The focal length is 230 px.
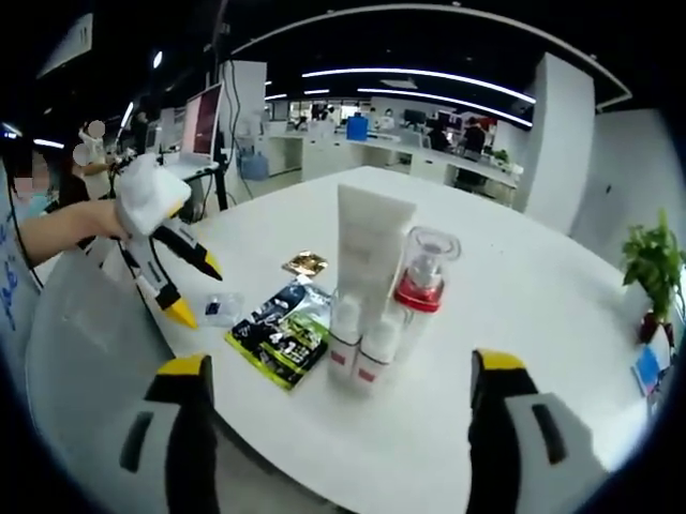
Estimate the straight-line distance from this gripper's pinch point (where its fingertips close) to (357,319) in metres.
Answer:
0.033

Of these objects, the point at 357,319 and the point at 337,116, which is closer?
the point at 357,319

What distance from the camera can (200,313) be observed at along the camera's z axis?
0.273 meters

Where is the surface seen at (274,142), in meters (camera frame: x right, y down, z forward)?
(-1.063, -1.829, 3.225)

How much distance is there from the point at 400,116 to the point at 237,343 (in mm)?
5385

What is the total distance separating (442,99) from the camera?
3.723 metres

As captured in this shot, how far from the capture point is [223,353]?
0.738 feet

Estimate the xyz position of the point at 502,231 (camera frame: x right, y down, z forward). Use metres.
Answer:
(0.517, -0.076, 0.583)

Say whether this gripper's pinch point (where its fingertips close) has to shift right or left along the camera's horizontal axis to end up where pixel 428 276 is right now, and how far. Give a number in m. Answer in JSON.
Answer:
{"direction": "right", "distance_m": 0.049}

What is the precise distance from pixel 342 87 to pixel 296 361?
5.923m

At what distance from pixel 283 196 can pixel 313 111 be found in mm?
4955

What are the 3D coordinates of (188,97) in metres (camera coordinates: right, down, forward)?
(-3.177, -3.291, 2.997)

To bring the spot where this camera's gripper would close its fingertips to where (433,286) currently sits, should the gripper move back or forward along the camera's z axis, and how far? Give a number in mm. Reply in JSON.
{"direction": "forward", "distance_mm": 23}

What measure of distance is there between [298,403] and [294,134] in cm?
346.4

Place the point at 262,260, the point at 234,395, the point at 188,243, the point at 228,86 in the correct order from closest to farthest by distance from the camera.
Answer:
the point at 234,395, the point at 188,243, the point at 262,260, the point at 228,86

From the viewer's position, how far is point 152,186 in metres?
0.154

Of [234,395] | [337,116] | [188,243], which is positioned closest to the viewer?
[234,395]

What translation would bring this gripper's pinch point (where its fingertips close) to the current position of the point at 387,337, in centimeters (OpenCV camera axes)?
(2.1, 0.2, 2.0)

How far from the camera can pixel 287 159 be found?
3.494 metres

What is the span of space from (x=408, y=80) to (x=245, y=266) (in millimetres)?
5433

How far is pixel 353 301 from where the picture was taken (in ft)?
0.523

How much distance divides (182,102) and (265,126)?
2.303m

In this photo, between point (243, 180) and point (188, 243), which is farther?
point (243, 180)

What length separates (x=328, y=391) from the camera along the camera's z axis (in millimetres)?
203

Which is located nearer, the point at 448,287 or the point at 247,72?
the point at 448,287

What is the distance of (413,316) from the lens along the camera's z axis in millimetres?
156

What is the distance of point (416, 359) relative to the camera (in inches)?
9.40
